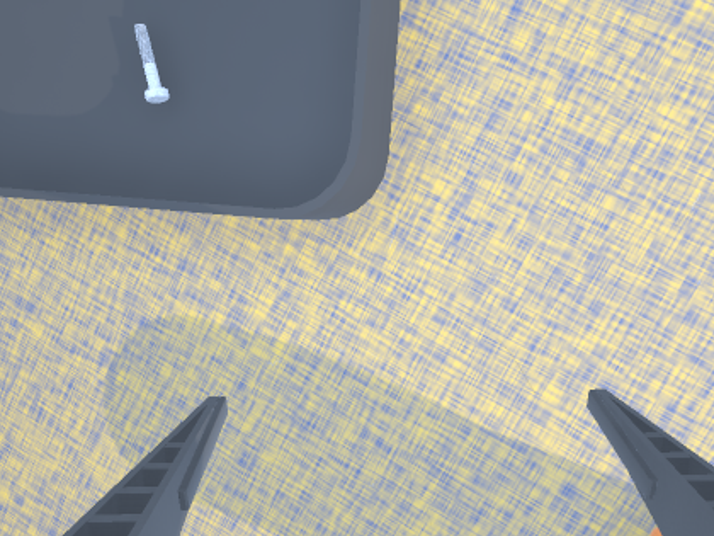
Camera distance of the spot at <400, 38>? No need to be exact. 0.26 m.
Which one is less deep in the scene, the spot at <713, 382> or the bin near <216, 58>? The spot at <713, 382>.
Depth-wise, which is further back, the spot at <177, 312> or the spot at <436, 123>? The spot at <177, 312>.
Depth-wise, the spot at <590, 145> or the spot at <283, 528>: which comes first? The spot at <590, 145>.
What distance separates the bolt near <150, 67> from the camera? No need to be exact. 0.28 m.
Where along the depth axis is the spot at <325, 239>, counting from the camera? No need to be exact. 0.28 m.
How far apart, point to point, are the bolt near <150, 67> and the spot at <590, 145>? No need to be exact. 0.22 m.
